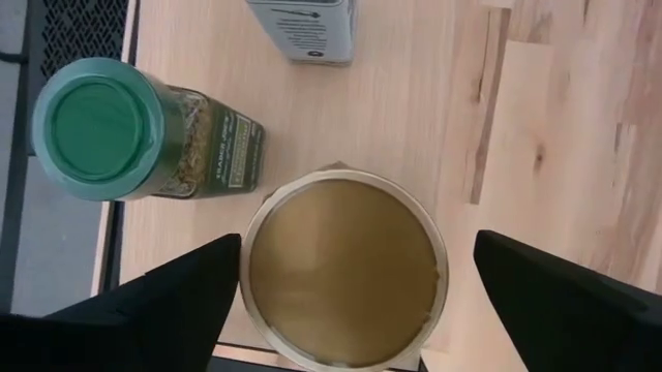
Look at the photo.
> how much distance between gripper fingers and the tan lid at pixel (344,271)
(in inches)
0.6 in
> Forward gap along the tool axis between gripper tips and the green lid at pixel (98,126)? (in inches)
0.2 in
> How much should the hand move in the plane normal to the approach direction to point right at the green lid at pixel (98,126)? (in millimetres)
left: 82 mm; up: 39 mm
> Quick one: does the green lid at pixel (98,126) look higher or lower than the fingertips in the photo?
higher
